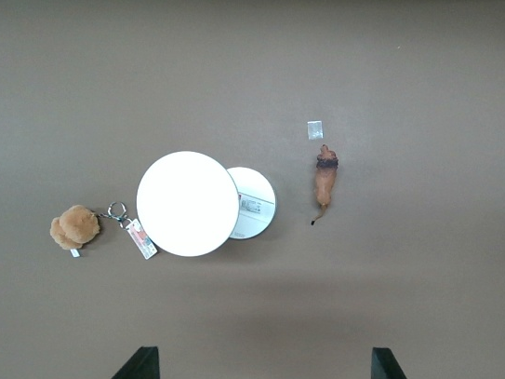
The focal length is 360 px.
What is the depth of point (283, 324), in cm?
63.4
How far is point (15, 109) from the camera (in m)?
0.62
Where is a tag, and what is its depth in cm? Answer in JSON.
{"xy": [147, 249], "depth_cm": 62.7}
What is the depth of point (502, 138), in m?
0.60
